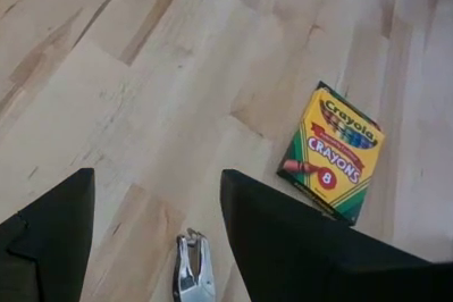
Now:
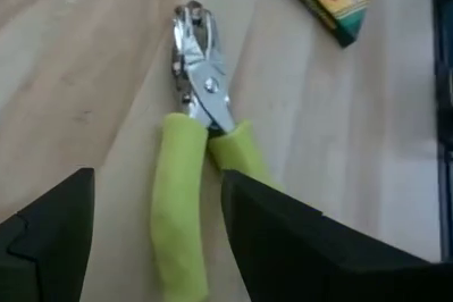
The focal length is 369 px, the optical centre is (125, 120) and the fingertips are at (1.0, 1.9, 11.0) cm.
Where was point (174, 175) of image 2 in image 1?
out of view
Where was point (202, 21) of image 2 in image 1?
[197, 245]
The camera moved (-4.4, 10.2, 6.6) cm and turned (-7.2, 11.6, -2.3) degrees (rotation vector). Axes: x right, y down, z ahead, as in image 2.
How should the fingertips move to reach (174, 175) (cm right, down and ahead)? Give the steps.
In image 1: out of view, so can't triangulate
Estimated depth: about 14.9 cm
Right of the camera = (x - centre x) * depth / focal length = (174 - 125) * 14.9 / 369 = 2.0 cm
Down from the camera = (y - centre y) * depth / focal length = (175 - 120) * 14.9 / 369 = 2.2 cm
Offset = (right, down, depth) - fingertips = (2.0, 2.2, 14.9) - (1.0, 1.9, 11.0) = (1.0, 0.3, 3.9) cm
Would closing now pinch that exact spot? no
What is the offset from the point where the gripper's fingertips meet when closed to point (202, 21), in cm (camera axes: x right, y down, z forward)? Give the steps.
In image 1: (197, 245)
Lens distortion: small
Without the rotation = (197, 245) rotated by (7.2, -11.6, 2.3) degrees = (116, 195)
Shift in y = 195 - 21 = 174 px
Pixels from centre = 195 - 120 = 75 px
Depth = (focal length * move down - pixels from centre * move ahead) / shift = (369 * 10.2 - 75 * 6.6) / 174 = (3763.8 - 495) / 174 = 3268.8 / 174 = 18.8 cm
Right of the camera = (x - centre x) * depth / focal length = (202 - 125) * 18.8 / 369 = 3.9 cm
Down from the camera = (y - centre y) * depth / focal length = (21 - 120) * 18.8 / 369 = -5.0 cm
Offset = (right, down, depth) - fingertips = (3.9, -5.0, 18.8) - (1.0, 1.9, 11.0) = (2.9, -6.9, 7.8) cm
Would closing now pinch that exact spot? no
